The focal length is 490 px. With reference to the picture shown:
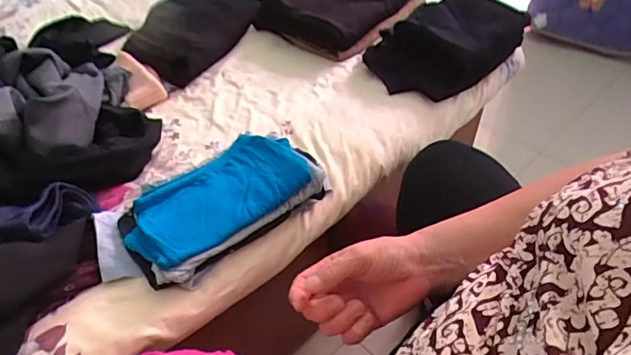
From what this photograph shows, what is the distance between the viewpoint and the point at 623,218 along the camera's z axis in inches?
10.14

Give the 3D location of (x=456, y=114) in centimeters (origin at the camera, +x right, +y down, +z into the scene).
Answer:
(24.7, -11.1, 85.2)

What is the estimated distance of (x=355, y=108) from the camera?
32.15 inches

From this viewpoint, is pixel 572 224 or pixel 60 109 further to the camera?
pixel 60 109

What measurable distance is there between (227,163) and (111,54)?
1.612 ft

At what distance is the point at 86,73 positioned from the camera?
0.826 metres

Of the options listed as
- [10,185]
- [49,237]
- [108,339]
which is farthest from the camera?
[10,185]

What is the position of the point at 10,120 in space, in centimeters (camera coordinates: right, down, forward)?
(-41.9, -7.8, 66.6)

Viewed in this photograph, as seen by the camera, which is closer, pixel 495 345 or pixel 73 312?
pixel 495 345

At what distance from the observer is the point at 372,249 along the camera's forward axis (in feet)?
1.462

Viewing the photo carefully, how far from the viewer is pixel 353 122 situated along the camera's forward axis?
0.773 metres

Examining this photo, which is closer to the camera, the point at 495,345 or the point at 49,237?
the point at 495,345

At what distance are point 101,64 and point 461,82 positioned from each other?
0.721 m

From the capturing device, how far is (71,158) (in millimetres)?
688

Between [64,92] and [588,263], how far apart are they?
27.81 inches

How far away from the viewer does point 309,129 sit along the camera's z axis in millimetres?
778

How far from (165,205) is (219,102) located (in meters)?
0.316

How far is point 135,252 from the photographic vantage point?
57.3 centimetres

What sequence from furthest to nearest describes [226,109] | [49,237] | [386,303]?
[226,109] → [49,237] → [386,303]

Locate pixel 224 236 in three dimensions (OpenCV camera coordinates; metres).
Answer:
(-0.107, 0.069, 0.567)

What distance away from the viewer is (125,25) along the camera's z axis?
108.9 centimetres

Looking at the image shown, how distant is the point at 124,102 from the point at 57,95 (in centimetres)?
14.5

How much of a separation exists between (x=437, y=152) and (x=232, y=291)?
1.182 ft
